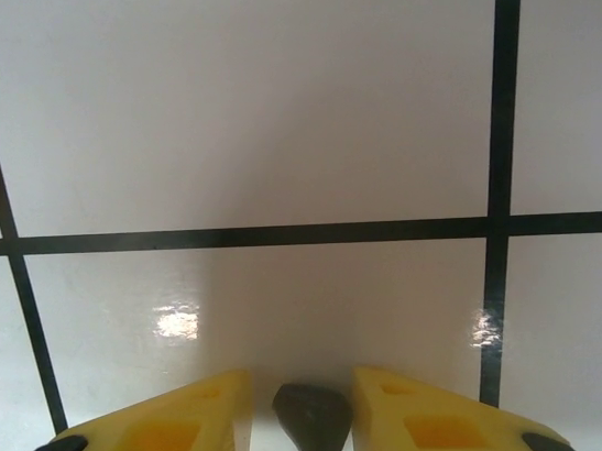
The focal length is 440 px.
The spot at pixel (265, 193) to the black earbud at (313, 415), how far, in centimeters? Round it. 5
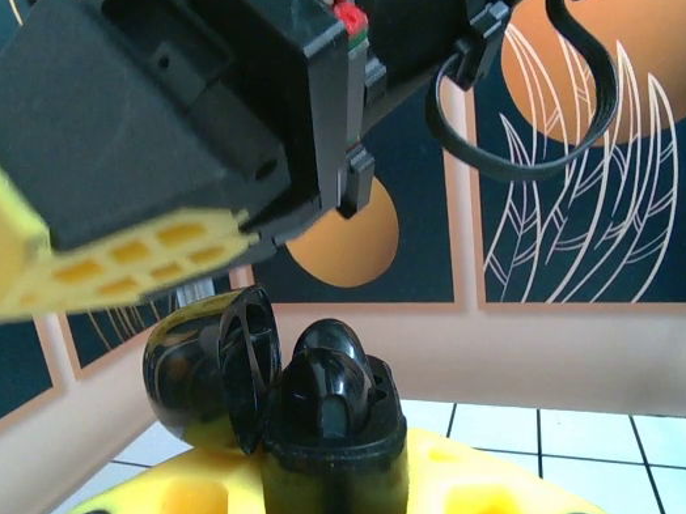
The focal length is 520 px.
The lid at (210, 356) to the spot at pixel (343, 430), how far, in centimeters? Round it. 2
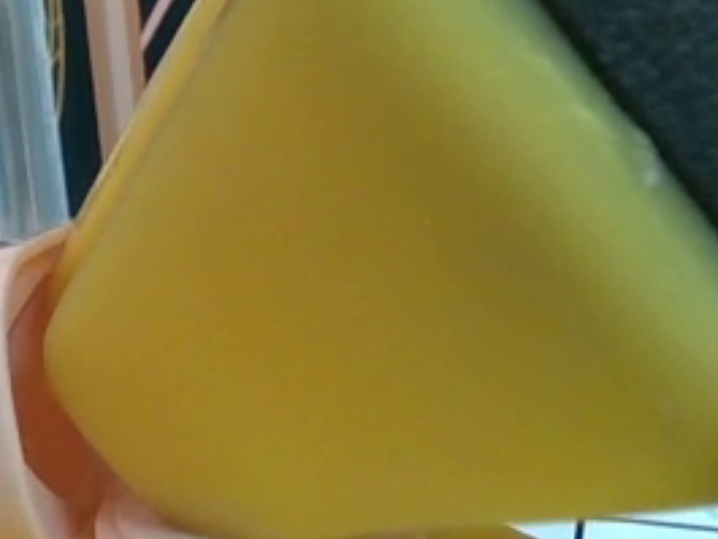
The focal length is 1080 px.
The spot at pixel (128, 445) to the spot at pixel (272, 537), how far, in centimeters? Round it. 1
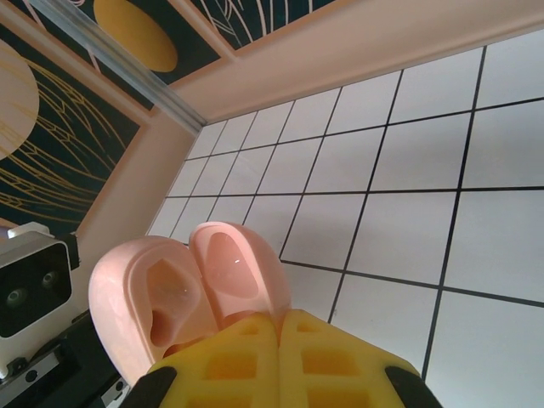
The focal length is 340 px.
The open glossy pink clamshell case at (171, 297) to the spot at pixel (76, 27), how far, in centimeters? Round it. 79
